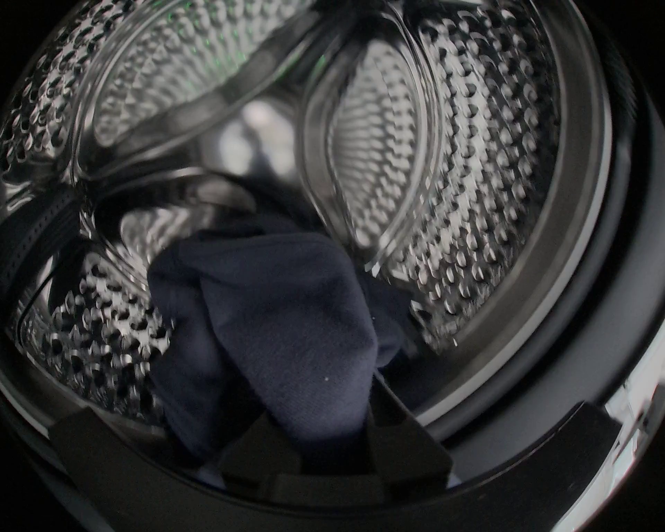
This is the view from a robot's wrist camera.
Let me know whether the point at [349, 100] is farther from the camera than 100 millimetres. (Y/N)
Y
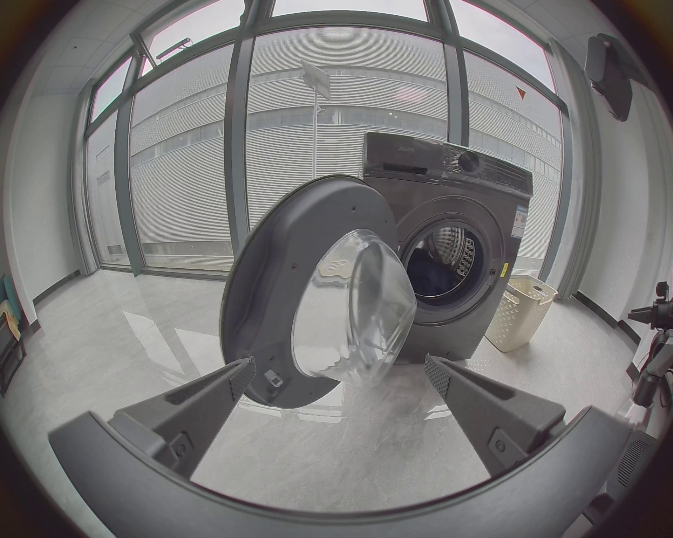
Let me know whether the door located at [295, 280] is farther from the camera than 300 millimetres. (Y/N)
N
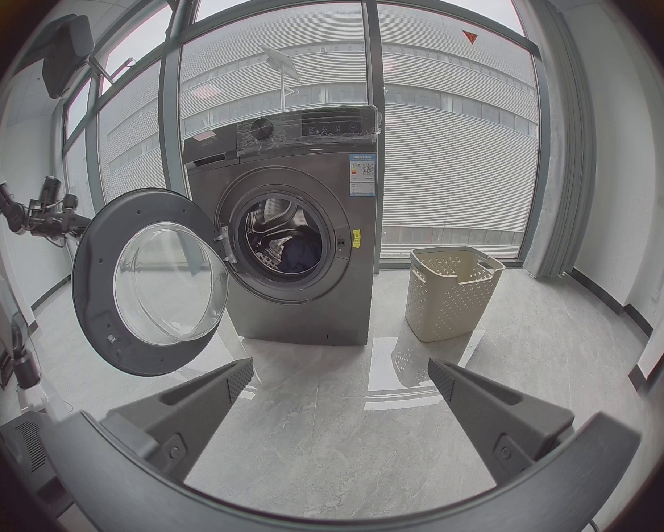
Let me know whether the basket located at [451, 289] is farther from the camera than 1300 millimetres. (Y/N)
N
